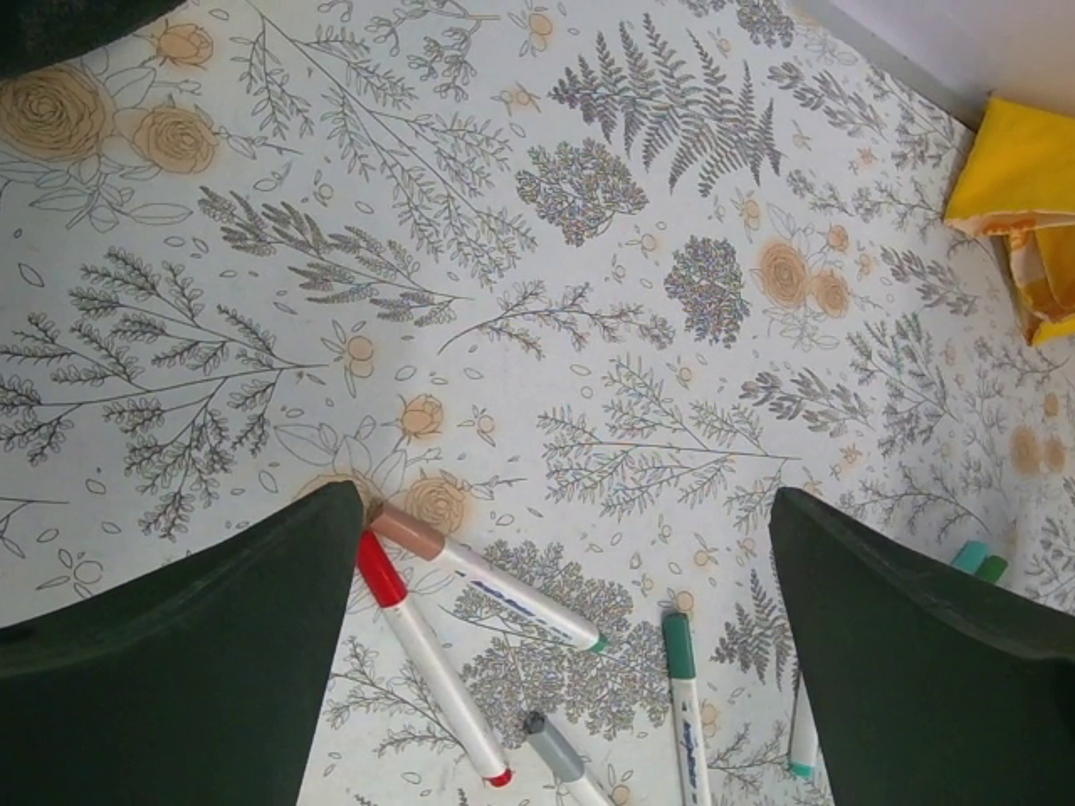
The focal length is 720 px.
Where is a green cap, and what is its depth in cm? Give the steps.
Pixel: (677, 622)
Edge pixels: (674, 613), (682, 679)
Size in the image = sqrt((682 - 674)**2 + (679 - 613)**2) = 66 px
Physical size ~ 3.3 cm
Depth = focal length * physical size / size in the image = 720 * 3.3 / 66 = 36.0 cm
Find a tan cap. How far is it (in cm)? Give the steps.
Pixel: (395, 524)
Edge pixels: (375, 513), (441, 550)
Size in the image = sqrt((441 - 375)**2 + (550 - 513)**2) = 76 px
Physical size ~ 3.1 cm
Depth = focal length * physical size / size in the image = 720 * 3.1 / 76 = 29.4 cm
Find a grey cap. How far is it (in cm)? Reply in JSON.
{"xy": [558, 754], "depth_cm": 31.8}
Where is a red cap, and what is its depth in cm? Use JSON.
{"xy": [375, 566], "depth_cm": 28.8}
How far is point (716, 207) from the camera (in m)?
0.409
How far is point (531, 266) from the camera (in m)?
0.347
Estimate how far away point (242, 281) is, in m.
0.282
